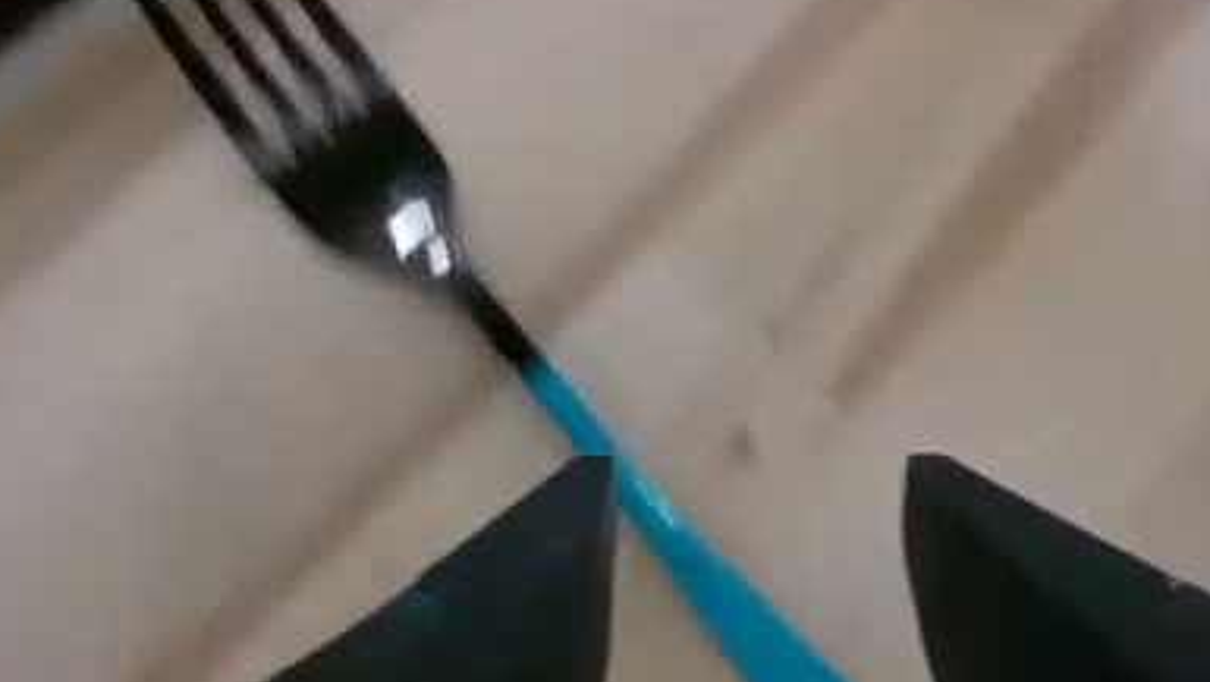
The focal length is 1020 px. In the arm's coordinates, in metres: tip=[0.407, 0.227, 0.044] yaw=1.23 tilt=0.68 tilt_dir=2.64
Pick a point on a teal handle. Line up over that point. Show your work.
Teal handle: at (705, 576)
Where the gripper would land: (708, 549)
Error right in the image: about -0.001 m
Error up in the image: about -0.004 m
Image right, in the arm's axes = (cos(yaw), sin(yaw)) = (cos(1.23), sin(1.23)) = (0.334, 0.942)
Image up, in the arm's axes = (-sin(yaw), cos(yaw)) = (-0.942, 0.334)
Move = error right * image right + error up * image up = -0.001 * (0.334, 0.942) + (-0.004) * (-0.942, 0.334) = (0.003, -0.002) m
Goal = tip + move = (0.407, 0.227) + (0.003, -0.002) = (0.410, 0.225) m
Length of the move = sqrt(0.003^2 + (-0.002)^2) = 0.004 m
Lined up already (within 0.02 m)? 0.004 < 0.02, so yes
